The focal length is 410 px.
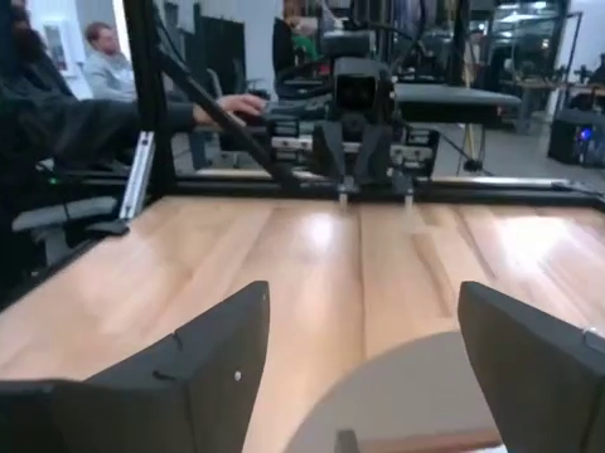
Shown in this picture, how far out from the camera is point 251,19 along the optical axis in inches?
149.63

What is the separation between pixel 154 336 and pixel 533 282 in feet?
1.25

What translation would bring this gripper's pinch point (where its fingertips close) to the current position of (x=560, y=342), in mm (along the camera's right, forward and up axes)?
(27, -40, -1)

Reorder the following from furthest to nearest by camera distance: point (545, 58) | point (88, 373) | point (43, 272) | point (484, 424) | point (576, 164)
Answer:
point (545, 58)
point (576, 164)
point (43, 272)
point (88, 373)
point (484, 424)

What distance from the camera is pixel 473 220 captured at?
0.59m

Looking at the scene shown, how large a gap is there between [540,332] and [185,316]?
0.35 m

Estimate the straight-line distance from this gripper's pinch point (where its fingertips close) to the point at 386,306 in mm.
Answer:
292

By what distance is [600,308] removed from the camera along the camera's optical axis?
37.4 centimetres

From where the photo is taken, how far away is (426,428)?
0.840 ft

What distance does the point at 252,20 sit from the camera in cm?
380.0

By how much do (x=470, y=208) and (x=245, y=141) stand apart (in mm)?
385

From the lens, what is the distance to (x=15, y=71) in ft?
2.33

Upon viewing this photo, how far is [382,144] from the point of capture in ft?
1.35

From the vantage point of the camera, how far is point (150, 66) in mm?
641

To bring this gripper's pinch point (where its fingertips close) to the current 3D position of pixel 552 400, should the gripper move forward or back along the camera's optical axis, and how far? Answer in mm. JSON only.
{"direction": "back", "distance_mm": 41}

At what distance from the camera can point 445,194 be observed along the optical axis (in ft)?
2.20

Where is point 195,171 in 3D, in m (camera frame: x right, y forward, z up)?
(-0.200, 0.792, 0.104)

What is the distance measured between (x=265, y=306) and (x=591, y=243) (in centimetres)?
57.0

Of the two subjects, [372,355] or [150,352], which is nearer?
[150,352]

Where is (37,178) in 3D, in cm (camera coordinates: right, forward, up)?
(-46.8, 75.4, 8.6)

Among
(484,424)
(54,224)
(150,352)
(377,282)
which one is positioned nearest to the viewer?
(150,352)

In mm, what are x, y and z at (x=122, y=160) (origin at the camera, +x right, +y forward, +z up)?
(-340, 803, 126)

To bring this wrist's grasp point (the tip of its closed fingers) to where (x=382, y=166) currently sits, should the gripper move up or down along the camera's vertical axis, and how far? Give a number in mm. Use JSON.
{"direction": "up", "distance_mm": 81}

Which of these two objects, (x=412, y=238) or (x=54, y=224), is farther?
(x=54, y=224)

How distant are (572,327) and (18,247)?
1.43 meters

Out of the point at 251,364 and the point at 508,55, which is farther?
the point at 508,55

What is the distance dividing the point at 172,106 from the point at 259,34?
3.51 metres
